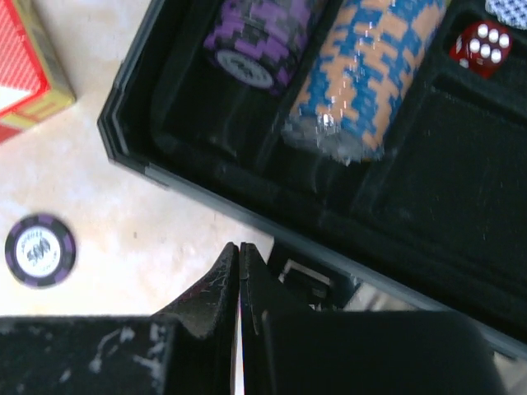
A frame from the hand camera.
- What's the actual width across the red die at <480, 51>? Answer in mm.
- Approx. 20 mm
